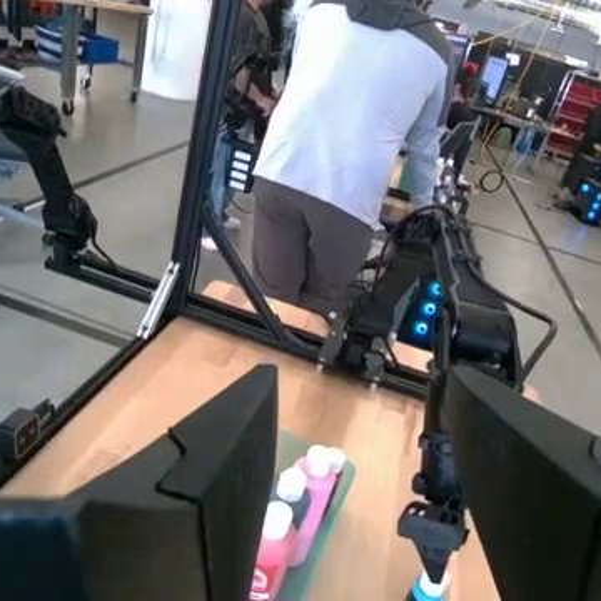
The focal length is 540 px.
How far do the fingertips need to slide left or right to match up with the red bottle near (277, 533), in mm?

Left by 48 millimetres.

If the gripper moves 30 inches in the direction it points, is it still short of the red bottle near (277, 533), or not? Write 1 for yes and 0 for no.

0

